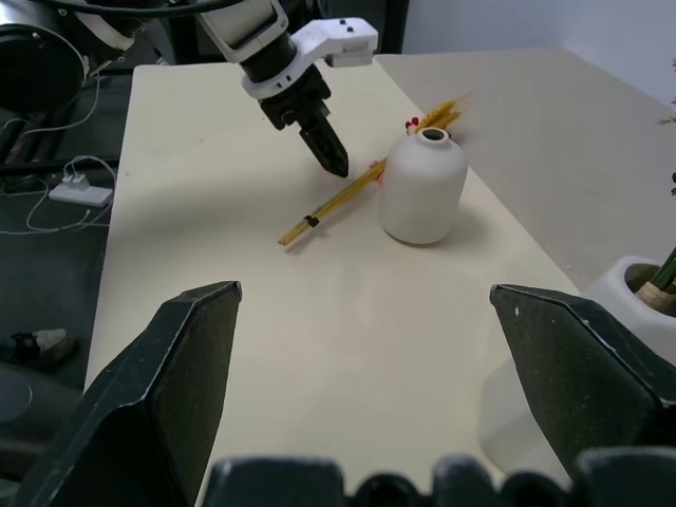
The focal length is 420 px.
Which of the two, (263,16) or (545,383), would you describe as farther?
(263,16)

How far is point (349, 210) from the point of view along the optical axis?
0.412 metres

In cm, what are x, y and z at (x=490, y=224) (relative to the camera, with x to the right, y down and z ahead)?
(15.6, -2.9, 41.2)

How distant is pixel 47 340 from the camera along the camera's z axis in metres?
1.069

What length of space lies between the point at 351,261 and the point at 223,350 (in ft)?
0.919

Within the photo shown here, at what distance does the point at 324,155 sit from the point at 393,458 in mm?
270

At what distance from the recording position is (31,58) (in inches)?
10.50

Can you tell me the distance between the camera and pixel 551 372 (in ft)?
0.258

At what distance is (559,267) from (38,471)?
406 millimetres

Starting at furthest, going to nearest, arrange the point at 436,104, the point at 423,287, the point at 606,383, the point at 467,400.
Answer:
the point at 436,104, the point at 423,287, the point at 467,400, the point at 606,383

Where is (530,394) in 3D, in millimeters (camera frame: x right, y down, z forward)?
(41, 29, 86)

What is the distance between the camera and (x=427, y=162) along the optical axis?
0.332 m

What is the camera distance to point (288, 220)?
1.301 ft

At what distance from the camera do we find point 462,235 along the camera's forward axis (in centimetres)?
39.8

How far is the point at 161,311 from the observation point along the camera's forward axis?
0.074 m

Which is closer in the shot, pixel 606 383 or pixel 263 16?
pixel 606 383

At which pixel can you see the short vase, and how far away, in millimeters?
[423,185], 337 millimeters

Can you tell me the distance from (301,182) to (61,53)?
22.9 centimetres
